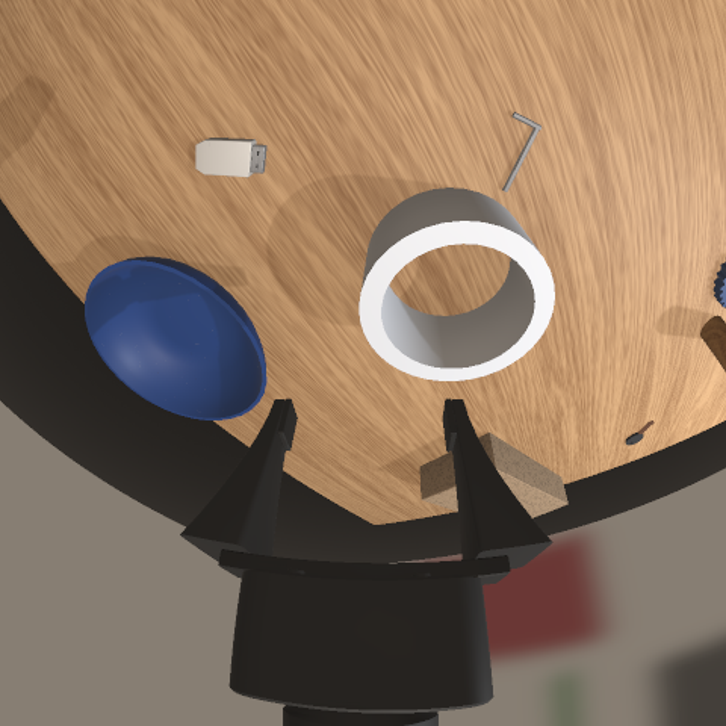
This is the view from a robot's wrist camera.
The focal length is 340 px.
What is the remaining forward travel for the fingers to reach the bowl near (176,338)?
approx. 0.095 m
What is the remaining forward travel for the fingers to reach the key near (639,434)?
approx. 0.097 m
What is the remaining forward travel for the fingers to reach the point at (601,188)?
approx. 0.090 m
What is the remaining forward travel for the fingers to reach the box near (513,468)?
approx. 0.073 m
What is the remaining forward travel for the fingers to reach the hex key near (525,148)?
approx. 0.087 m
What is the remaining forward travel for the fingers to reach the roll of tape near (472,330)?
approx. 0.076 m
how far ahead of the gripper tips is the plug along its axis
approx. 0.084 m
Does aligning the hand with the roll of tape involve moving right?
yes
